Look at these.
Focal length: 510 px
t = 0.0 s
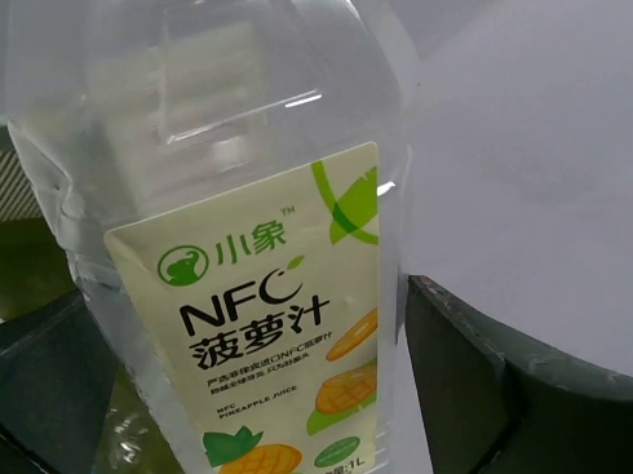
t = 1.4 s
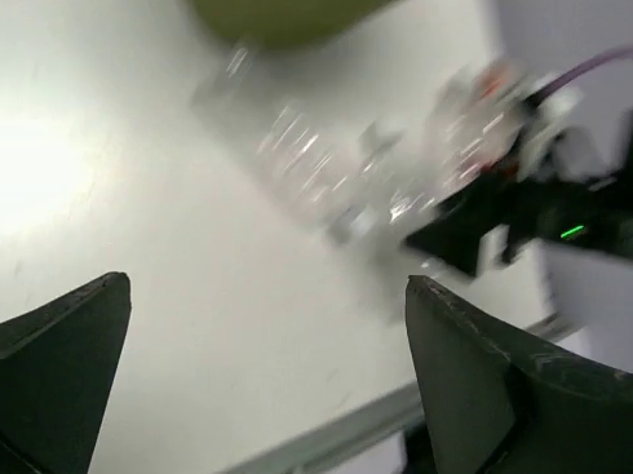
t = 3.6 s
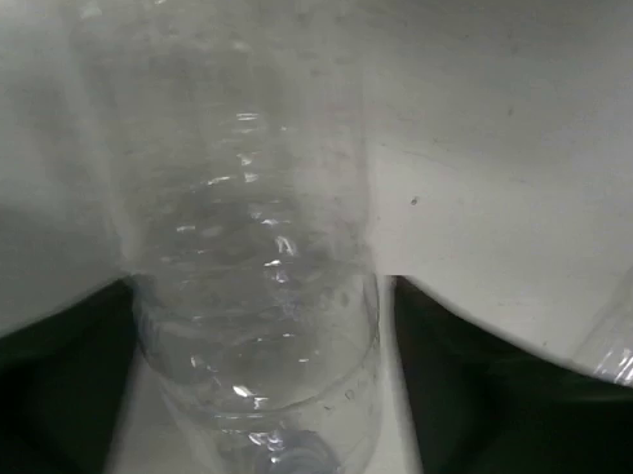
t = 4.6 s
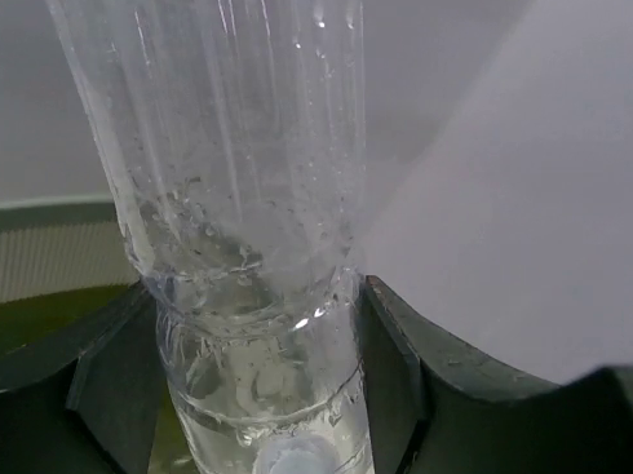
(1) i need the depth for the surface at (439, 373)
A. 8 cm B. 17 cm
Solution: A
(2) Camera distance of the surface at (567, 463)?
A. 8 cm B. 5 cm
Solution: B
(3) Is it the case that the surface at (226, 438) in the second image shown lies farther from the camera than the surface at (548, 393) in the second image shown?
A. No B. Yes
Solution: B
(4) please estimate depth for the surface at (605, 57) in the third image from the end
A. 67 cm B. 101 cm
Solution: A
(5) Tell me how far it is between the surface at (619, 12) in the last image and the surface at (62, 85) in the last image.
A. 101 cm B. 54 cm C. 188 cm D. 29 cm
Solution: B
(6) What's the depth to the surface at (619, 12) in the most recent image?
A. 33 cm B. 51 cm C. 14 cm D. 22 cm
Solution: B
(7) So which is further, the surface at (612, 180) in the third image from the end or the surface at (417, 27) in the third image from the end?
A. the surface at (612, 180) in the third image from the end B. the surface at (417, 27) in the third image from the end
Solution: B
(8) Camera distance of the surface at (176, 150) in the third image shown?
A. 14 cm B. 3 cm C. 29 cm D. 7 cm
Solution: A
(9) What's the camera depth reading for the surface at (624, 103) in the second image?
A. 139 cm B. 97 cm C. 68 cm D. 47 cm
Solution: C
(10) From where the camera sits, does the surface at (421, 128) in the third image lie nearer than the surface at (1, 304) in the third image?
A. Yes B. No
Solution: B
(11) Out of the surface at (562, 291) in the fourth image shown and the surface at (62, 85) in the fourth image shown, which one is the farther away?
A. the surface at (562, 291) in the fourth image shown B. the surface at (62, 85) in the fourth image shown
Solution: A
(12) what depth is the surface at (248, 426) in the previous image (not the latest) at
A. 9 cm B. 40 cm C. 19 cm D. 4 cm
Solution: C
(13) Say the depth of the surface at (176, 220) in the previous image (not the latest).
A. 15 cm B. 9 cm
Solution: A
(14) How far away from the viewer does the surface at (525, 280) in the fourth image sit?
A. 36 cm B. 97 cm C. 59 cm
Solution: C
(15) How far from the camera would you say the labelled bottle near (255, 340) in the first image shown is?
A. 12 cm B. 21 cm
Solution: A
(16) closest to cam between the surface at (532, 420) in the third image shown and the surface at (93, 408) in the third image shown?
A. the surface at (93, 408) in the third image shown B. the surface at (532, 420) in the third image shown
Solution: B
